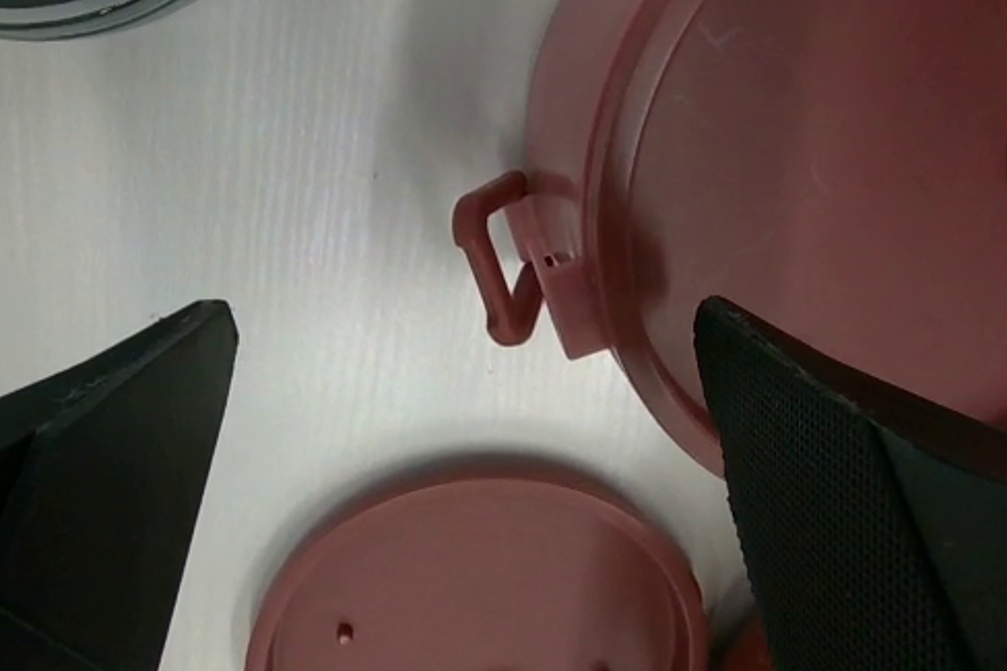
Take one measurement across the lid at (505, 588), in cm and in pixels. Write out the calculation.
Physical size ≈ 13.2 cm
Endpoints: (271, 588), (696, 588)
Size in pixels = 696 - 271 = 425 px
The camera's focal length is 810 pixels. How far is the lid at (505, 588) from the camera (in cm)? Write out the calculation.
Distance = focal length · physical size / size in pixels = 810 · 13.2 / 425 = 25.2 cm
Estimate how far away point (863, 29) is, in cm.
14.8
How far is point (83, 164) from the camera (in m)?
0.204
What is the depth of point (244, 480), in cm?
23.5
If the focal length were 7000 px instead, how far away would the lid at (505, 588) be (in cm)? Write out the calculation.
Distance = focal length · physical size / size in pixels = 7000 · 13.2 / 425 = 217.4 cm
